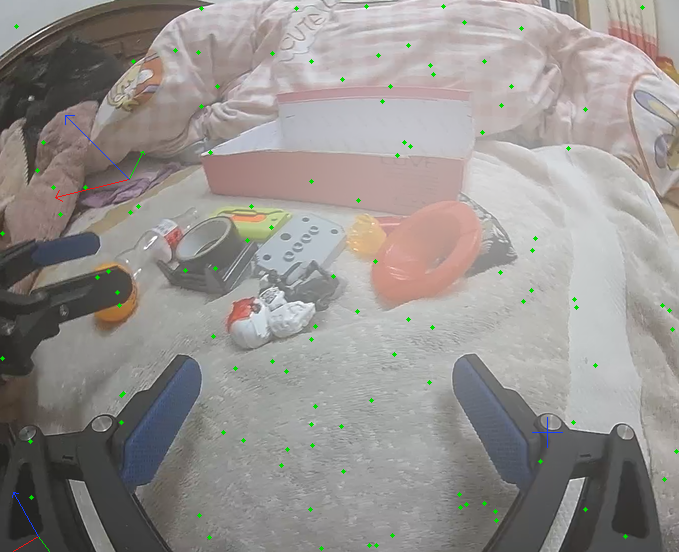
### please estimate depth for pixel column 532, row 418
It's roughly 6.7 cm from the lens.

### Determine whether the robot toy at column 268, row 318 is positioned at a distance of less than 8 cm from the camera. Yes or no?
no

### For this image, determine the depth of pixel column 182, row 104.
Estimated at 43.3 cm.

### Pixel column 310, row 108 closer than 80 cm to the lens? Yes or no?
yes

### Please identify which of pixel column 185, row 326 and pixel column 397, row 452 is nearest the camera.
That would be pixel column 397, row 452.

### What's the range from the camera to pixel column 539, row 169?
28.4 cm from the camera.

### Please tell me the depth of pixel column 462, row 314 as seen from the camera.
The camera is 14.3 cm from pixel column 462, row 314.

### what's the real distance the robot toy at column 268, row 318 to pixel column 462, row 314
Close to 9.4 cm.

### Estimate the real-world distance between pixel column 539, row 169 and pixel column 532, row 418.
~32.0 cm

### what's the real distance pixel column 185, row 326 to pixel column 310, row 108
Best guess: 35.0 cm.

